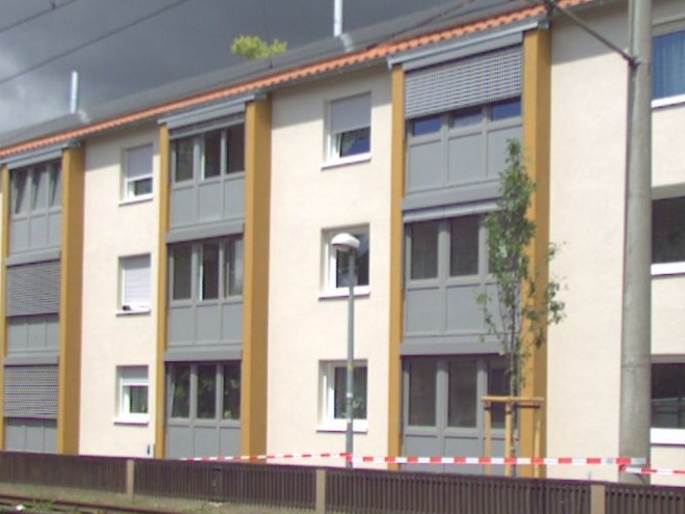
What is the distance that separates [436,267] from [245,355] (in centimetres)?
504

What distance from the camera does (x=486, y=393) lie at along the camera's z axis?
18081 millimetres

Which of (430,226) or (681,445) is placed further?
(430,226)

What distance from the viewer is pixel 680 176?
16.7m

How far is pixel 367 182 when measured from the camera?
20875mm

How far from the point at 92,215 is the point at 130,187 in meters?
1.26

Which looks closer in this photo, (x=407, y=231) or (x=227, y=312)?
(x=407, y=231)

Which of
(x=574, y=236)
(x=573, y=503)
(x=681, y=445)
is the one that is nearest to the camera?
(x=573, y=503)

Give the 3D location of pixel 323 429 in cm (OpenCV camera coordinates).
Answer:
(-40, 344, 2106)

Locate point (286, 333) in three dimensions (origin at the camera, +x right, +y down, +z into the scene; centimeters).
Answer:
(-119, 158, 2179)

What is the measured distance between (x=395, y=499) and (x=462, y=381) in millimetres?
7605

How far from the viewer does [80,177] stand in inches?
1056

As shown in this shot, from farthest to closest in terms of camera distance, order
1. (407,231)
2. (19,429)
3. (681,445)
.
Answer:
(19,429)
(407,231)
(681,445)

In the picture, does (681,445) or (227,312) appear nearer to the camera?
(681,445)

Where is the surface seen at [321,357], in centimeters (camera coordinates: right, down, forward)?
(-44, 200, 2106)

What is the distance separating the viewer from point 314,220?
70.7 ft

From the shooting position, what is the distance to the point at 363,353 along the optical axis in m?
20.4

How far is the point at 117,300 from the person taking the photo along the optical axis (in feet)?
84.1

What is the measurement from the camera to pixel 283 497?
551 inches

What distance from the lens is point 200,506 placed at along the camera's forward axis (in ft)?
49.2

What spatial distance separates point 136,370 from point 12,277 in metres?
5.46

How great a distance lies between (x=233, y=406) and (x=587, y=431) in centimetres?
966

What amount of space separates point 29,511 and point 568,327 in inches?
370
